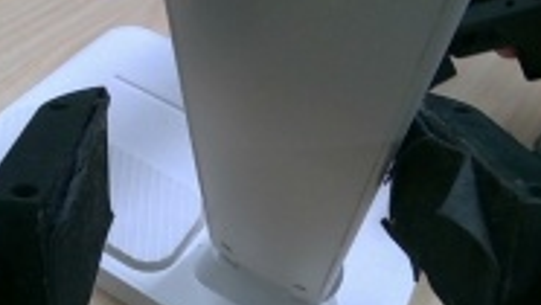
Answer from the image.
Query: At what distance from the camera does point [77, 280] appear, in millimeters? Answer in JSON.
Result: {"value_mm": 85}
Query: Estimate the camera's range to point [501, 27]. Report lengths in millimeters. Answer in JSON.
Result: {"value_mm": 258}
Query: depth of point [42, 257]
Report lengths in millimeters. Answer in JSON.
Result: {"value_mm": 73}
Query: For this photo, is point [184, 187] or point [263, 123] closer to the camera? Answer in JSON.
Result: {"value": "point [263, 123]"}
